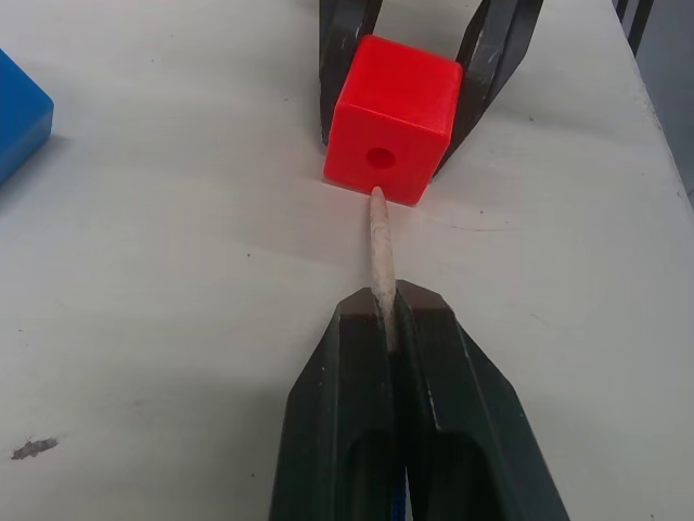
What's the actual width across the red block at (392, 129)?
28 mm
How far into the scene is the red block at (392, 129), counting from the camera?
104 mm
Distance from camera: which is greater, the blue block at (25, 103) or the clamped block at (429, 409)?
The blue block
